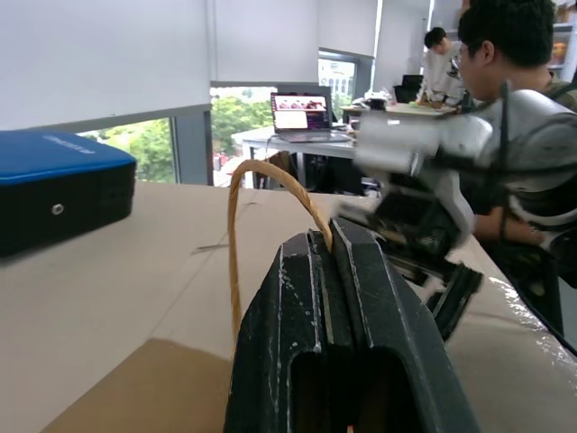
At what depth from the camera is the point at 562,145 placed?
0.24 m

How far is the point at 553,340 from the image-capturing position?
0.34m

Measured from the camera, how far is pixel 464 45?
2.888ft

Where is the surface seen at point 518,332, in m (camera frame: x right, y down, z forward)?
(0.223, 0.111, 0.345)

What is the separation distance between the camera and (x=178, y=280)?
408 millimetres

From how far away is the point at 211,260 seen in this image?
0.45m

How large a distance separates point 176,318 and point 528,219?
1.085ft

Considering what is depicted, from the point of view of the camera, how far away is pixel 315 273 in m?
0.07

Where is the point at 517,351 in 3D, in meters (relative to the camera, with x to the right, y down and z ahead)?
(0.206, 0.120, 0.319)

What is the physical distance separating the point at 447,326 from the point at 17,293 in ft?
1.36

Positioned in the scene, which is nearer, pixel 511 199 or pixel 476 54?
pixel 511 199

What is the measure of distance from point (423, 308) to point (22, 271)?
0.49m

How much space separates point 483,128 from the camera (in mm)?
219

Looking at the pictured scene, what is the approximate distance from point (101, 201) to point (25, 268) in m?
0.13

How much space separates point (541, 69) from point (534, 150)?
0.82m

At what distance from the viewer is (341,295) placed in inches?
2.64

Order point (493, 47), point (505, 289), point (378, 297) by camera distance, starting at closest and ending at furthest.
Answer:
point (378, 297), point (505, 289), point (493, 47)

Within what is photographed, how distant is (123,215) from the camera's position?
56.3 cm

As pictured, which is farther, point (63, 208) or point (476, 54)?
point (476, 54)

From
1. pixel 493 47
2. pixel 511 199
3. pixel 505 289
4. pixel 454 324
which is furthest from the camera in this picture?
pixel 493 47

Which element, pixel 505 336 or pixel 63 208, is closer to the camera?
pixel 505 336

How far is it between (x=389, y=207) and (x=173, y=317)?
237 mm

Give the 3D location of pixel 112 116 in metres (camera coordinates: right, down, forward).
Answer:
(-0.507, -0.291, 1.014)
